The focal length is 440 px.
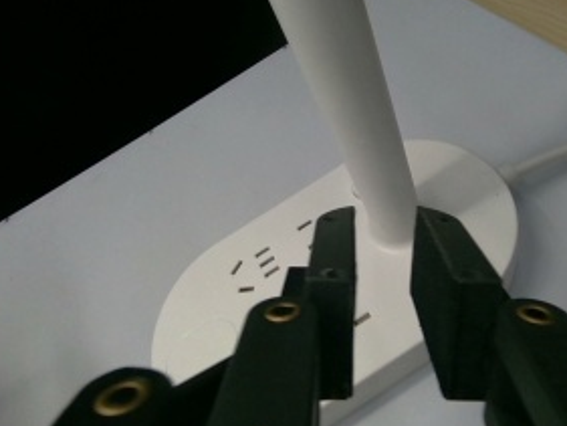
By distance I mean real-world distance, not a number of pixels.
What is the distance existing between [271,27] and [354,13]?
0.312m

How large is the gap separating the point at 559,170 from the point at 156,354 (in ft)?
0.714

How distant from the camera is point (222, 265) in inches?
8.79

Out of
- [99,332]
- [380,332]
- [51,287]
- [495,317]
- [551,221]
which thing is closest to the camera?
[495,317]

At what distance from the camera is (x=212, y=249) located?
0.760 feet

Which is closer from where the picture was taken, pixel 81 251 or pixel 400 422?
pixel 400 422

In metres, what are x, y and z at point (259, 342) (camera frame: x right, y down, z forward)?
(-0.003, 0.018, 0.064)

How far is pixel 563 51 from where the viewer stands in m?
0.248

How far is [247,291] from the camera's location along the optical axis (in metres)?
0.209

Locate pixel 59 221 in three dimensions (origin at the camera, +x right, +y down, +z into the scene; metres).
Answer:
(-0.165, 0.006, 0.350)

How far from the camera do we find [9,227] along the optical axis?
37.1cm

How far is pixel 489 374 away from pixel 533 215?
0.522 ft

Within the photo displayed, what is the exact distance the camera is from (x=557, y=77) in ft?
0.784

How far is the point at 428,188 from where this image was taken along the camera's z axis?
7.86 inches

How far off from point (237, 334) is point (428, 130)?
16.1cm

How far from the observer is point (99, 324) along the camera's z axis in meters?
0.278

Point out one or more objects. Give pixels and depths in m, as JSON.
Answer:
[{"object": "stem", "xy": [356, 89], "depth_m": 0.123}]

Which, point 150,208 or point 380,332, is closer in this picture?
point 380,332
